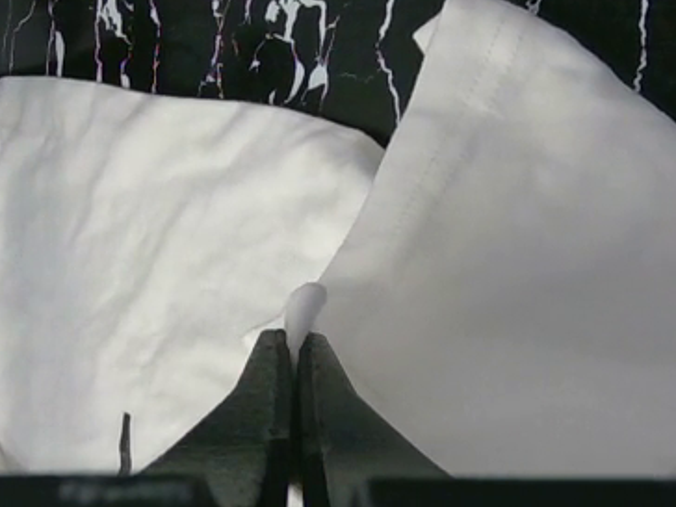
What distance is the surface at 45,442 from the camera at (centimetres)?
I'd say 42 centimetres.
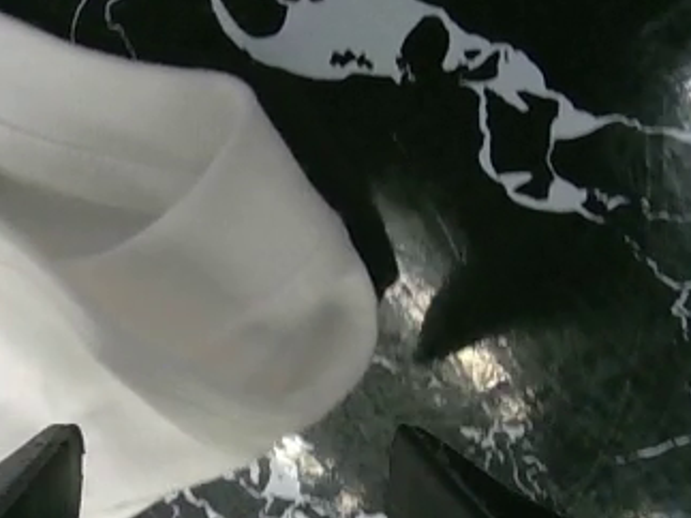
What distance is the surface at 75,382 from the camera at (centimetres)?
I'd say 16 centimetres.
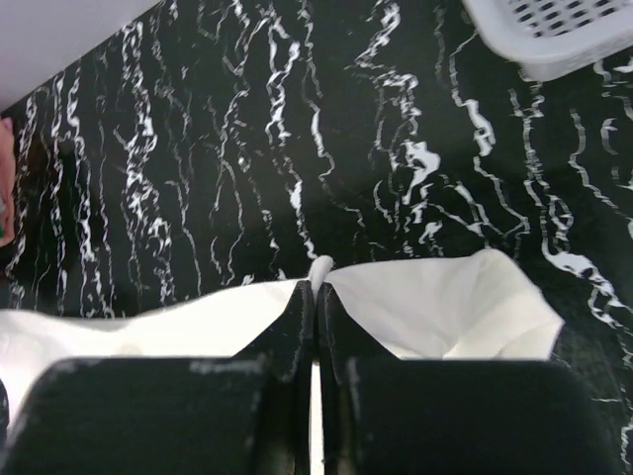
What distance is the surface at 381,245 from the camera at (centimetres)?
I'd say 34 centimetres.
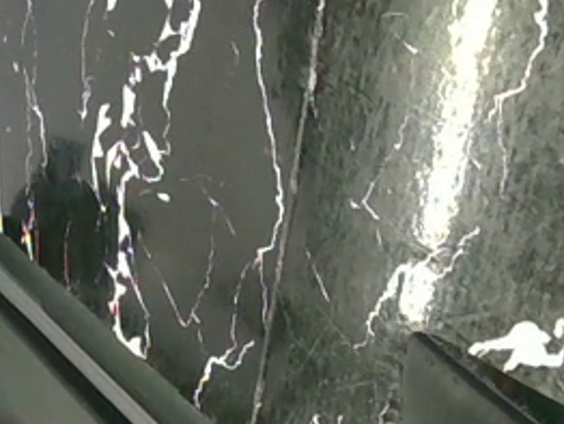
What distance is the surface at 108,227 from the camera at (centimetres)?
I'd say 31 centimetres.
